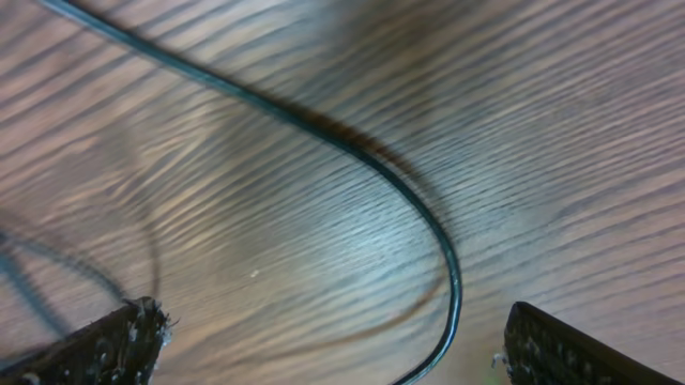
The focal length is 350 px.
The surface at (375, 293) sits 17.3 cm from the camera.
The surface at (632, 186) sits 13.5 cm from the camera.
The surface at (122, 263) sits 17.3 cm from the camera.
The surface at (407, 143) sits 13.1 cm from the camera.
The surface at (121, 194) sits 15.1 cm from the camera.
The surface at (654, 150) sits 12.7 cm from the camera.
